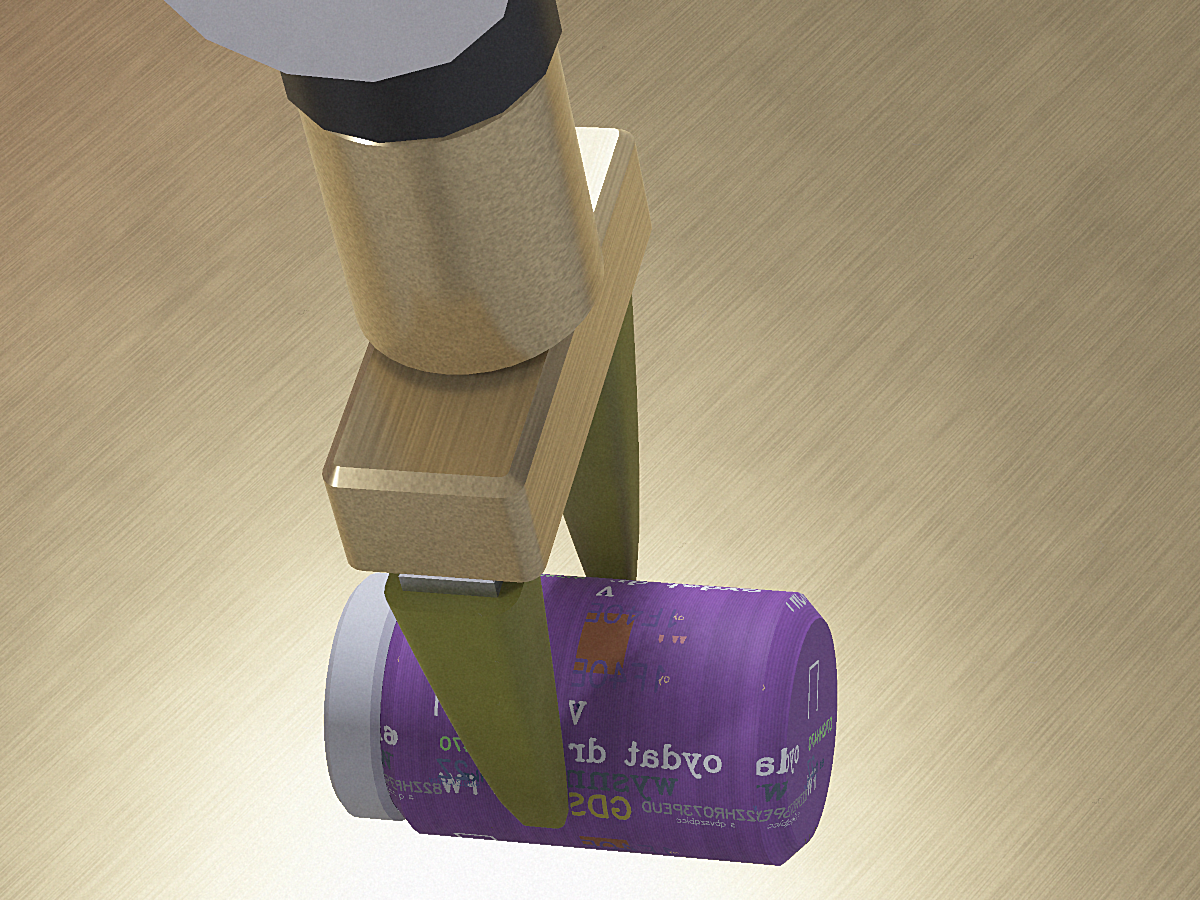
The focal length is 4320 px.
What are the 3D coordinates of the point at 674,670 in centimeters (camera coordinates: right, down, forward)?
(1.8, 5.4, 106.5)

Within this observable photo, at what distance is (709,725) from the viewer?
1.06 meters

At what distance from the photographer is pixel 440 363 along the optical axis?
971 mm

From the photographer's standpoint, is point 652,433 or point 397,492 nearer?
point 397,492

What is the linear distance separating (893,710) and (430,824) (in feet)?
0.73

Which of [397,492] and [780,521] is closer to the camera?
[397,492]

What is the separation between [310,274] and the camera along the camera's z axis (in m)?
1.39

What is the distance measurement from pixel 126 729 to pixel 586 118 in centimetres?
28.6

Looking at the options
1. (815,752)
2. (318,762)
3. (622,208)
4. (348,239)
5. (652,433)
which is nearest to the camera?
(348,239)

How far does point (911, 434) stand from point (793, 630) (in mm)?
284

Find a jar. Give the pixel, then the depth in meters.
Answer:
[641, 722], 1.063 meters

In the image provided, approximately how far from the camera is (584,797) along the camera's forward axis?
107.3 centimetres

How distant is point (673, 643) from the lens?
1.07m

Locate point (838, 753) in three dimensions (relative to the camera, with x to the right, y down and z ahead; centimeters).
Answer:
(7.0, 8.9, 126.7)

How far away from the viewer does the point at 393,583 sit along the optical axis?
3.254ft

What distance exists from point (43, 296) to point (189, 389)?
0.06 m

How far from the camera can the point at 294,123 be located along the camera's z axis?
56.44 inches

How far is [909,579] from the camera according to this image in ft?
4.29
